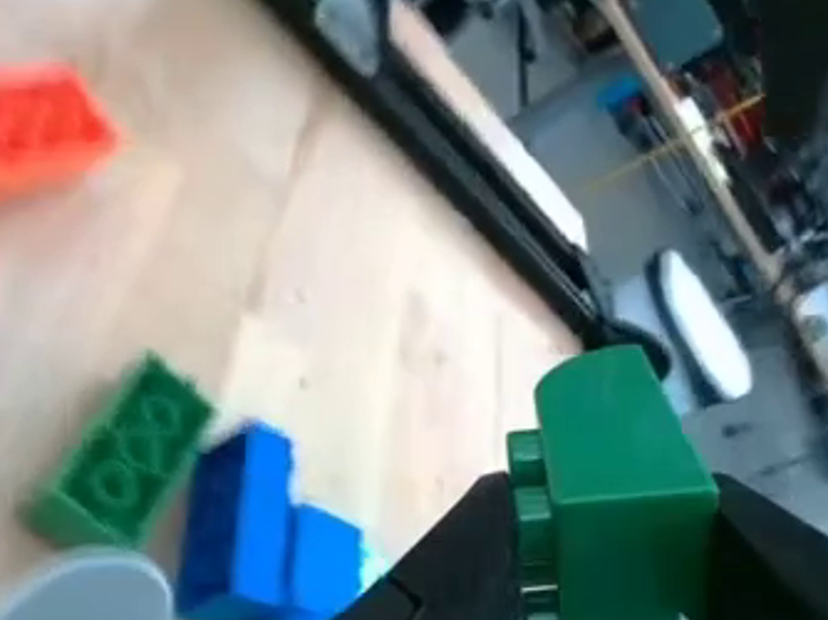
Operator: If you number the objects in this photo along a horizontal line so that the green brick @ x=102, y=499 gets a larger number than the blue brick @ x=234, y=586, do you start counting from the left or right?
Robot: right
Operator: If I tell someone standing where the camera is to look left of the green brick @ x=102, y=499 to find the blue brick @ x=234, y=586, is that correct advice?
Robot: no
